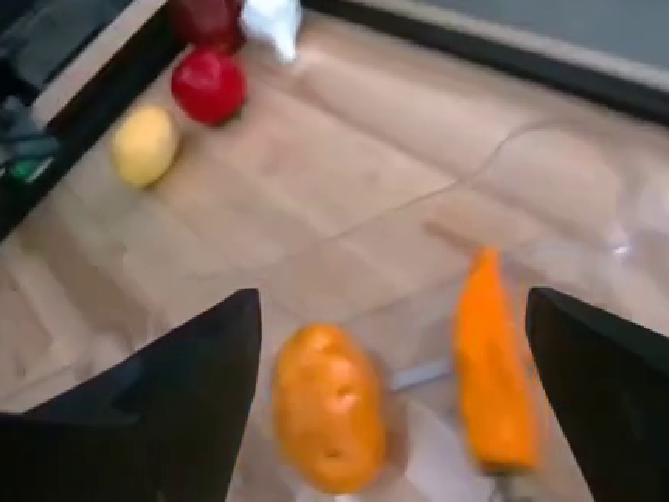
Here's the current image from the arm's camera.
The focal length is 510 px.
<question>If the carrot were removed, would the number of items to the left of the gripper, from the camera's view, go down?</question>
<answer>No.</answer>
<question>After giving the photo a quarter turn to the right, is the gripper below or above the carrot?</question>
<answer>Above.</answer>
